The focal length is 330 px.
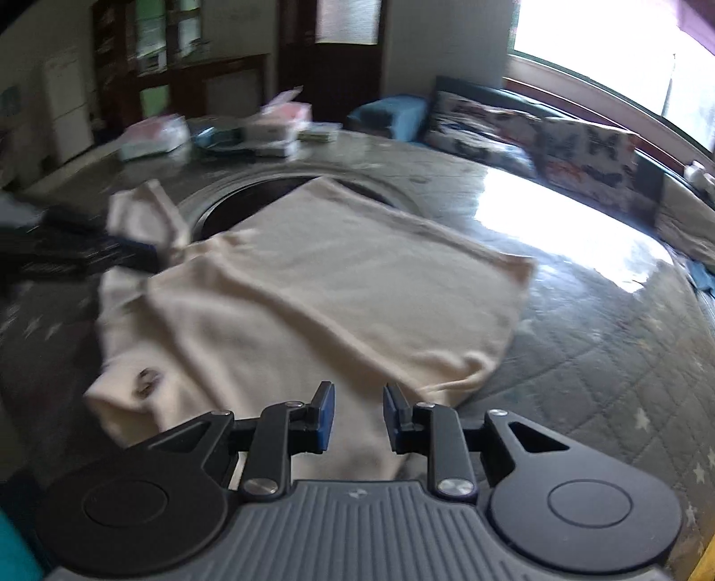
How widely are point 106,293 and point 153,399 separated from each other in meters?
0.150

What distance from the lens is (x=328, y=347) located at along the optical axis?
0.228 metres

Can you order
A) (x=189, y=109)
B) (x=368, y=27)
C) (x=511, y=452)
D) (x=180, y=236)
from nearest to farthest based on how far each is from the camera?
1. (x=511, y=452)
2. (x=180, y=236)
3. (x=368, y=27)
4. (x=189, y=109)

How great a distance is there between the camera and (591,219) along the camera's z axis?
0.452 metres

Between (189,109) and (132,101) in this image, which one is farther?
(132,101)

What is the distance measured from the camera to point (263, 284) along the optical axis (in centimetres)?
26.4

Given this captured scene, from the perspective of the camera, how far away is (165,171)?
0.454 m

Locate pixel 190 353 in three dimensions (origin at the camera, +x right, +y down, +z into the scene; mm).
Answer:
(-116, 30, 211)

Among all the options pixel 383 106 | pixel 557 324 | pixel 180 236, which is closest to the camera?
pixel 557 324

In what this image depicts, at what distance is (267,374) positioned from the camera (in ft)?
0.689

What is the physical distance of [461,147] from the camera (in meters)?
1.467

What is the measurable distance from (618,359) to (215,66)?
2.577 metres

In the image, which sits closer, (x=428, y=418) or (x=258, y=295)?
(x=428, y=418)

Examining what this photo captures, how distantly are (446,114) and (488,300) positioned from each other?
5.763 feet

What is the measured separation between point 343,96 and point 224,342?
2474mm

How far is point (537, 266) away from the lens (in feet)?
1.085

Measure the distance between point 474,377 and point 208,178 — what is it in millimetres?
441

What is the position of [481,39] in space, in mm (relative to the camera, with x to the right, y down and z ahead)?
(752, -1642, 1409)

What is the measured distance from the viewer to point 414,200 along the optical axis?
0.409 m

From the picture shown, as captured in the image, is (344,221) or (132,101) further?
(132,101)

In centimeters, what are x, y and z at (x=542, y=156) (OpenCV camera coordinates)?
(103.6, -86.1, 150.8)

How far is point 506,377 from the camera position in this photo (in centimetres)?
22.6

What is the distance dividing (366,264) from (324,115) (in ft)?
8.009
